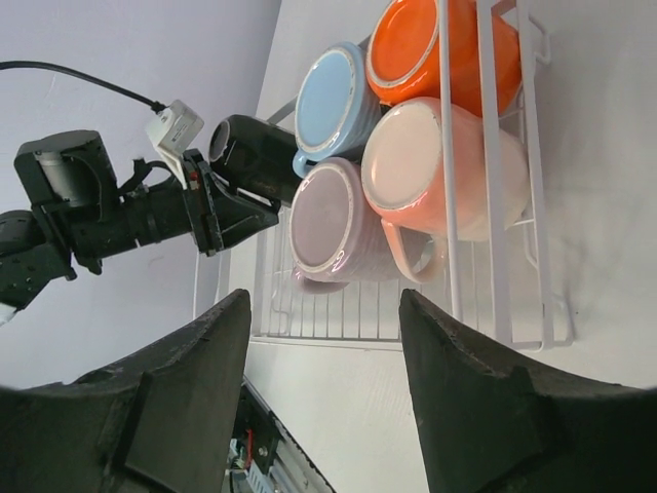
Pixel 257,319 has a depth from the camera of 26.4 inches.
The photo places pixel 175,17 at a depth of 28.6 inches.
The depth of pixel 416,432 is 15.1 inches.
Comparing pixel 63,153 and pixel 480,122, the smaller distance from the camera belongs to pixel 480,122.
The camera sees pixel 398,394 at a depth of 16.0 inches.
